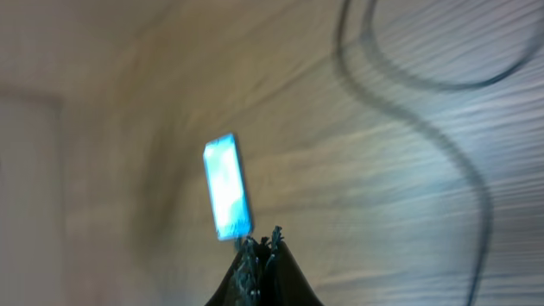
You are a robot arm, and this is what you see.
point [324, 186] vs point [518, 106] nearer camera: point [518, 106]
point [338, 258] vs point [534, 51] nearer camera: point [534, 51]
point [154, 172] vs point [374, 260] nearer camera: point [374, 260]
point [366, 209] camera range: 0.338 m
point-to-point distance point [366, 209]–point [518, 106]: 0.179 m
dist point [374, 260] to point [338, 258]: 0.046 m
